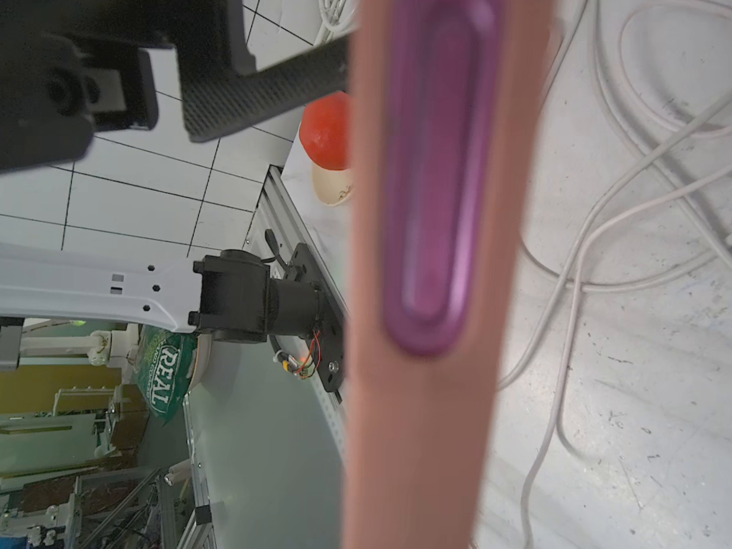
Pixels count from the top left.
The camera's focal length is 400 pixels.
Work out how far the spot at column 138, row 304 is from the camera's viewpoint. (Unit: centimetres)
36.9 centimetres
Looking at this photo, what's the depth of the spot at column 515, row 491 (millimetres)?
262 millimetres
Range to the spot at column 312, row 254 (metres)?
0.541 metres
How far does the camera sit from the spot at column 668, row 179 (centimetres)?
20.8 centimetres
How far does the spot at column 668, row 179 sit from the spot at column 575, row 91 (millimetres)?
90 millimetres
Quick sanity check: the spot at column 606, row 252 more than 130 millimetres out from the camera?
yes
